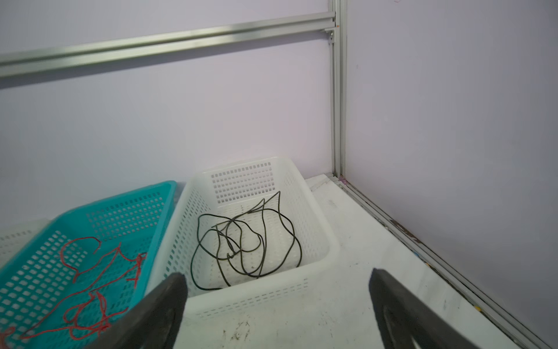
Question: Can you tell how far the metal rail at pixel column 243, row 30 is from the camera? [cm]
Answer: The camera is separated from the metal rail at pixel column 243, row 30 by 42.5 cm.

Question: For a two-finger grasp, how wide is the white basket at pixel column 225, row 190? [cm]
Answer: To fit around the white basket at pixel column 225, row 190, the fingers should spread 26.1 cm.

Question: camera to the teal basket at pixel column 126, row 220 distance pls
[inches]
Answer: Seen from the camera, the teal basket at pixel column 126, row 220 lies at a depth of 18.9 in.

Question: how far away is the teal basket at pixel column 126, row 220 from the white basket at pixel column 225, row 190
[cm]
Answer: The vector from the white basket at pixel column 225, row 190 to the teal basket at pixel column 126, row 220 has a length of 24.2 cm.

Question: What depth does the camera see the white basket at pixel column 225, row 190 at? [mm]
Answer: The white basket at pixel column 225, row 190 is at a depth of 540 mm.

